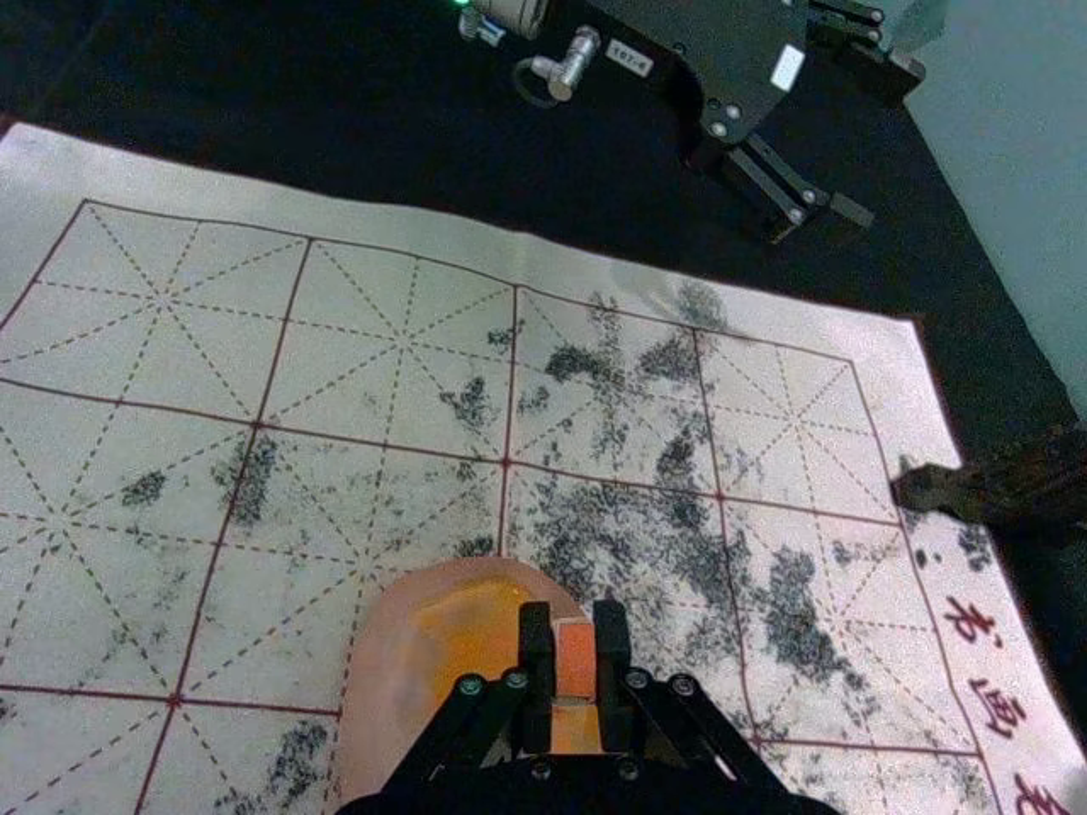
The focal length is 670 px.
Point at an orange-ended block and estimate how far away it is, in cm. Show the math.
Position in the image: (574, 635)
Edges: (574, 620), (576, 696)
Apparent size = √((576 - 574)² + (696 - 620)²) = 76 px
Physical size ≈ 1.7 cm
Distance = focal length × physical size / apparent size = 670 × 1.7 / 76 = 15.0 cm
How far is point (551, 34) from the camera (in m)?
0.261
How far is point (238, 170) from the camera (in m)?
0.329
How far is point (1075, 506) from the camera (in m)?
0.289
